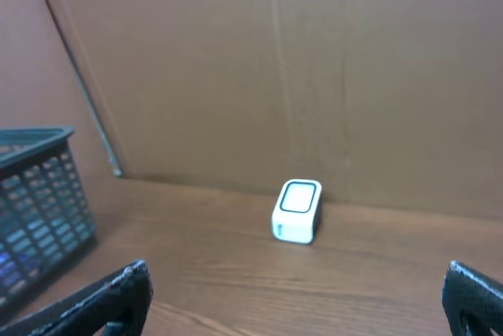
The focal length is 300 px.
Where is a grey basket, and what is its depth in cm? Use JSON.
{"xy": [47, 222], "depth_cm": 58.9}
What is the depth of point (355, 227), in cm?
67.8
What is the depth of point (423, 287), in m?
0.513
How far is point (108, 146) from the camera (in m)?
1.048
